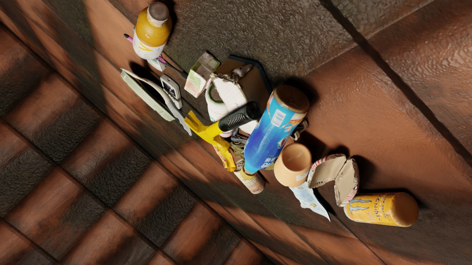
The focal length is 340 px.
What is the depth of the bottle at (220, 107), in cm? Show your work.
Endpoints: (205, 89), (231, 135)
True span ≈ 12.1 cm
Apparent span = √((231 - 205)² + (135 - 89)²) = 53 px
Depth = focal length · true span / apparent span = 340 · 12.1 / 53 = 77.6 cm
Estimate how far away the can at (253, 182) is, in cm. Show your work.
Endpoints: (235, 162), (262, 191)
True span ≈ 12.5 cm
Apparent span = √((262 - 235)² + (191 - 162)²) = 40 px
Depth = focal length · true span / apparent span = 340 · 12.5 / 40 = 106.2 cm
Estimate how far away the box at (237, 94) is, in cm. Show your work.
Endpoints: (220, 64), (257, 123)
True span ≈ 13.2 cm
Apparent span = √((257 - 220)² + (123 - 64)²) = 70 px
Depth = focal length · true span / apparent span = 340 · 13.2 / 70 = 64.1 cm
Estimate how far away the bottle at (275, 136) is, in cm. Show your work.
Endpoints: (295, 87), (248, 179)
True span ≈ 18.6 cm
Apparent span = √((295 - 248)² + (179 - 87)²) = 103 px
Depth = focal length · true span / apparent span = 340 · 18.6 / 103 = 61.4 cm
